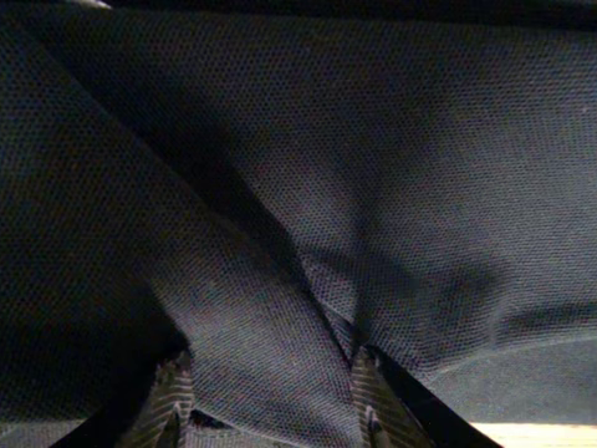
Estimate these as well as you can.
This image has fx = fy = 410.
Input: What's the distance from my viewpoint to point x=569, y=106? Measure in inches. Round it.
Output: 3
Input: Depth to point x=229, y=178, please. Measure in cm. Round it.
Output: 9
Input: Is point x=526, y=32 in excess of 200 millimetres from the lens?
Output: no
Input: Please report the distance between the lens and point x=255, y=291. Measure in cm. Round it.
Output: 9
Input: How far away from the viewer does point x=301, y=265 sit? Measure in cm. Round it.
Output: 9
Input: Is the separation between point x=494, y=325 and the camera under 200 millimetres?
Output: yes
